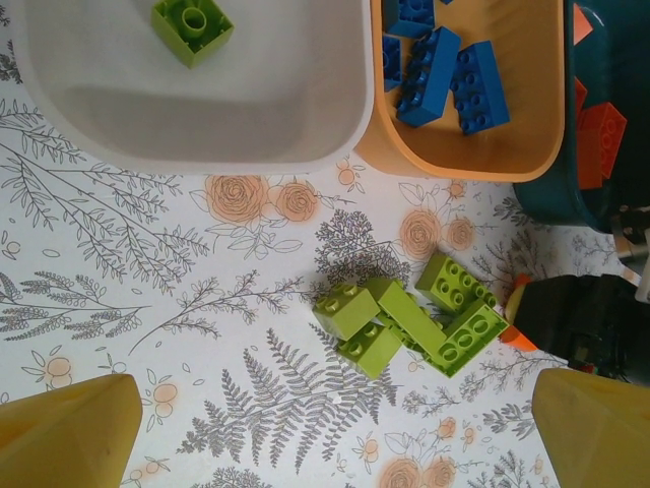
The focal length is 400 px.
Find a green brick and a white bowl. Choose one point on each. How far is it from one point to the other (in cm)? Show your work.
Green brick: pixel (350, 307), depth ≈ 25.2 cm
White bowl: pixel (278, 102), depth ≈ 26.2 cm
Difference across the image ≈ 14.2 cm
Depth difference = 26.2 - 25.2 = 1.0 cm
Total distance = √(difference across the image² + depth difference²) = √(14.2² + 1.0²) = 14.2 cm
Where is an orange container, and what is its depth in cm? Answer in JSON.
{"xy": [515, 151], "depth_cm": 30.8}
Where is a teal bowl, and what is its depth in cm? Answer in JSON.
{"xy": [610, 61], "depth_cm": 40.7}
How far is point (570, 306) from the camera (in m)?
0.28
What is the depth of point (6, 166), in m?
0.20
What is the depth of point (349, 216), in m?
0.29
